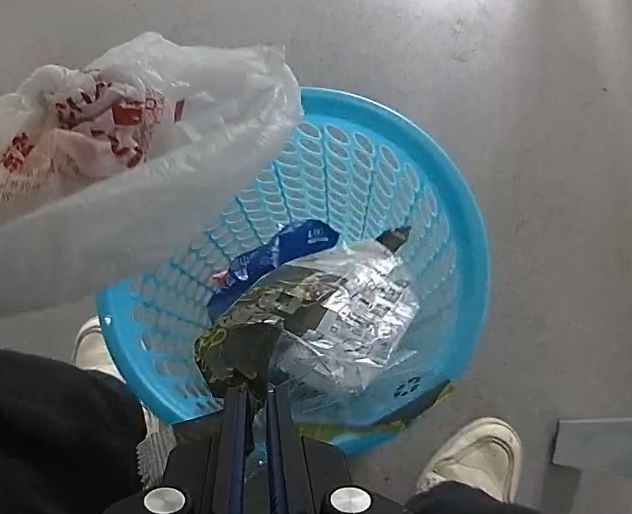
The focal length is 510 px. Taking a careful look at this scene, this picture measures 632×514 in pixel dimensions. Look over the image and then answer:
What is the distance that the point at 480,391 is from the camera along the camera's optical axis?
1.738 ft

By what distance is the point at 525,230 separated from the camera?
1.915 ft

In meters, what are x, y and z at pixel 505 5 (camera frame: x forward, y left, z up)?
(0.696, -0.310, 0.397)

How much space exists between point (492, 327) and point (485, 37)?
0.43 metres

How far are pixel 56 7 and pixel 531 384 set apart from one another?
973 mm

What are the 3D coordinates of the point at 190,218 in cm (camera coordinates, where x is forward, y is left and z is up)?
(16.3, 4.1, 1.3)

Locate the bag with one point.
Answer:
(99, 172)

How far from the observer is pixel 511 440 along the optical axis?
0.47 metres

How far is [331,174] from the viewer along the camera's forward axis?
1.475 ft

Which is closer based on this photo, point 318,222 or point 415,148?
point 415,148

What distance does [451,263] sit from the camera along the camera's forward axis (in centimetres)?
35.3

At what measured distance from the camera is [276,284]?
15.8 cm

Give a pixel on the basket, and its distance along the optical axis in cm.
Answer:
[445, 222], 35.7 cm

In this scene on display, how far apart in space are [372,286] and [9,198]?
4.77 inches

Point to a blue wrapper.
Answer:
(280, 251)

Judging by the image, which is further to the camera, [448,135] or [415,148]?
[448,135]

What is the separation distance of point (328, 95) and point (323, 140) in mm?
47

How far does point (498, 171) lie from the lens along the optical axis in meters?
0.61

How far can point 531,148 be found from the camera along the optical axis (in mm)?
617

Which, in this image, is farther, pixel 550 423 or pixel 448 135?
pixel 448 135
